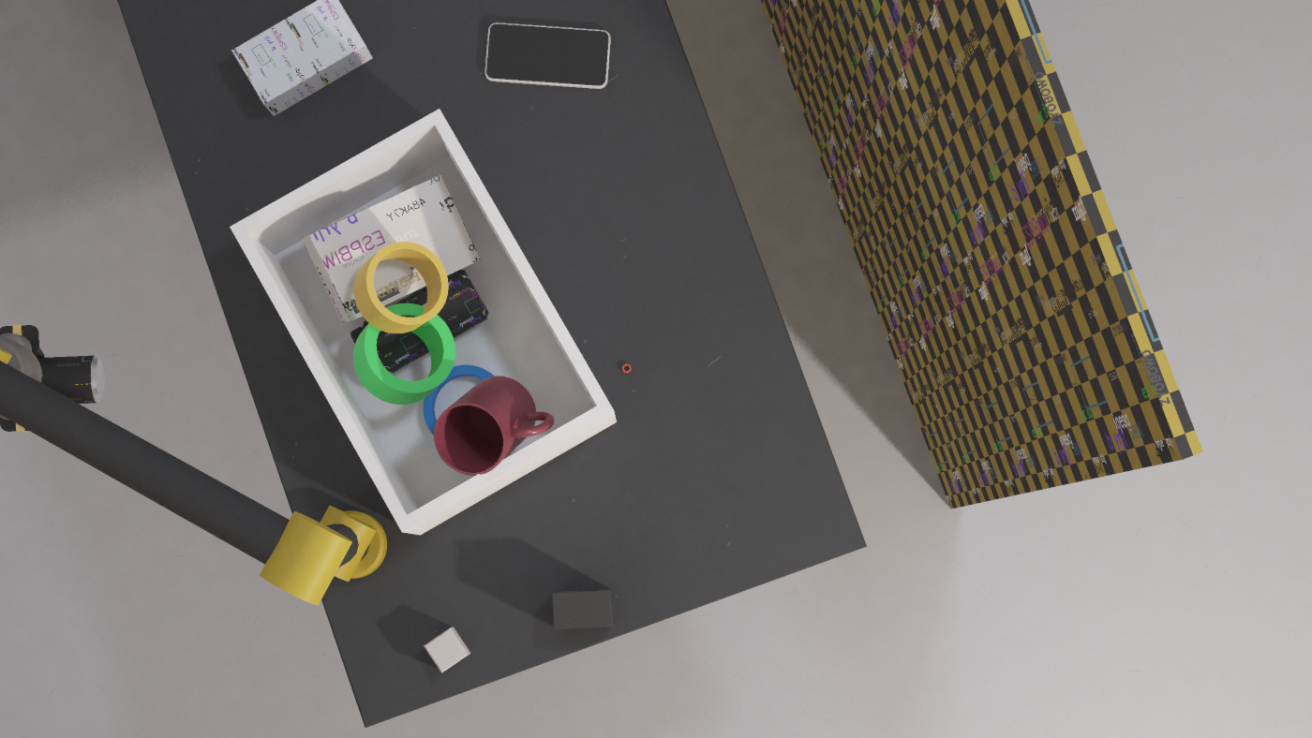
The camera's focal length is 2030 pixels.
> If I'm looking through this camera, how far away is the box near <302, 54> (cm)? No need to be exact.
Roughly 232 cm from the viewpoint.
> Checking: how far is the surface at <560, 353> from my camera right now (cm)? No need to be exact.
I'd estimate 234 cm.
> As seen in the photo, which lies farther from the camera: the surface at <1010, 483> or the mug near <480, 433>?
That would be the surface at <1010, 483>.
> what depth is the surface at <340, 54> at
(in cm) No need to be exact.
I'd say 232 cm.
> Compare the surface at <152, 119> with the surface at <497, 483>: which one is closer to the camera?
It looks like the surface at <497, 483> is nearer.
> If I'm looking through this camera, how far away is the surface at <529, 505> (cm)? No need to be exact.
233 cm or so.
